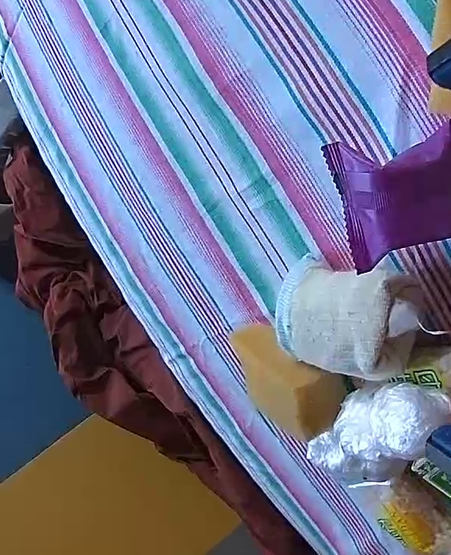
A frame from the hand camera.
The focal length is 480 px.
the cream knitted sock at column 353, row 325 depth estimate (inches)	8.8
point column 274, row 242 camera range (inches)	11.3
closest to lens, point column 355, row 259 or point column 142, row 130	point column 355, row 259
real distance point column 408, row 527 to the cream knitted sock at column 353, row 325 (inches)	7.2
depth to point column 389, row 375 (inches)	9.1
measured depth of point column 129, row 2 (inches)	10.8
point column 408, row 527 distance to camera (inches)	11.5
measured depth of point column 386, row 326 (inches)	8.4
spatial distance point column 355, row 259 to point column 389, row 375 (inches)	2.7
